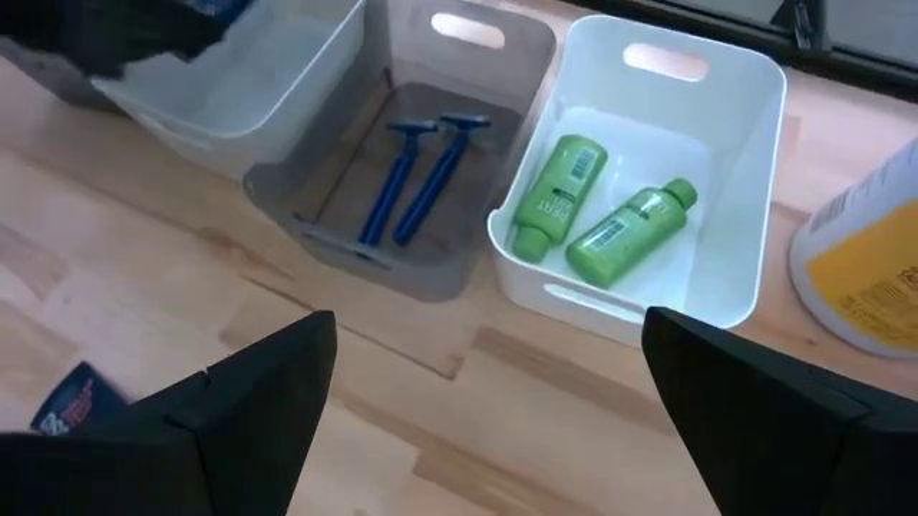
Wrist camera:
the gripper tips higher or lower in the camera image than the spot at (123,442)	higher
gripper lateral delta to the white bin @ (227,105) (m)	0.21 left
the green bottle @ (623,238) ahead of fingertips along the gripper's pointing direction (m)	0.19
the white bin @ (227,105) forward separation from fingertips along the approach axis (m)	0.32
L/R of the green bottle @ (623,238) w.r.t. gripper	right
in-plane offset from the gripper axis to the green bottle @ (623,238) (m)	0.10 right / 0.04 down
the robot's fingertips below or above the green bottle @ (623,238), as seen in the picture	below
